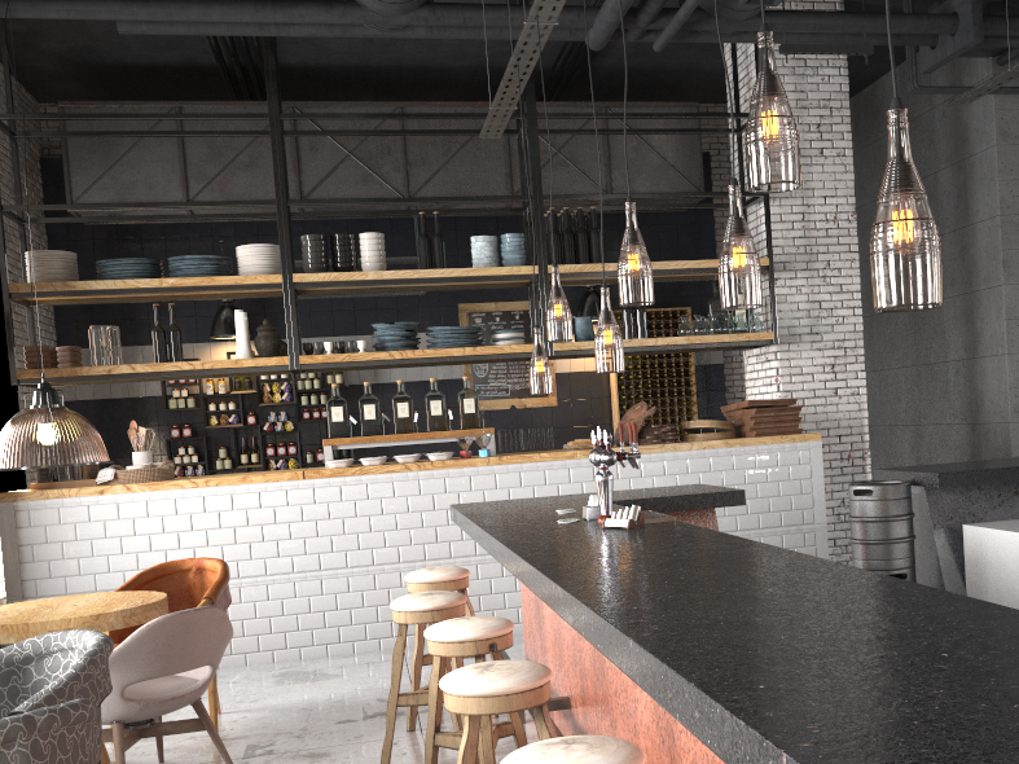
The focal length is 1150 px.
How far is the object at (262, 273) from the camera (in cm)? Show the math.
Endpoints: (238, 271), (281, 275)
Actual size ≈ 32.0 cm
Size in pixels = √((281 − 238)² + (275 − 271)²) = 43 px
Distance from the camera = focal length × actual size ÷ size in pixels = 1150 × 32.0 ÷ 43 = 855.8 cm
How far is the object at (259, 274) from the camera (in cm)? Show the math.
Endpoints: (239, 274), (279, 274)
Actual size ≈ 30.4 cm
Size in pixels = 279 − 239 = 40 px
Distance from the camera = focal length × actual size ÷ size in pixels = 1150 × 30.4 ÷ 40 = 874.0 cm
